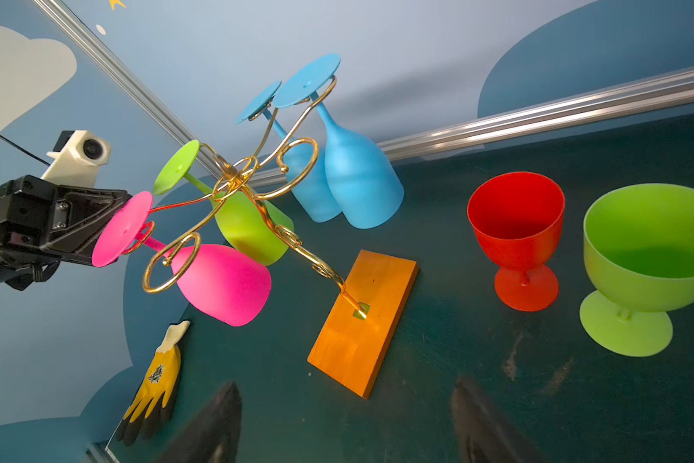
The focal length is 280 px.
Query: How far forward is the red cup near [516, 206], measured from the fingertips along where the gripper points, in cm? Leave out the unit.
Result: 24.7
Query: With respect to the gripper, is the red cup located on the left or on the right?
Result: right
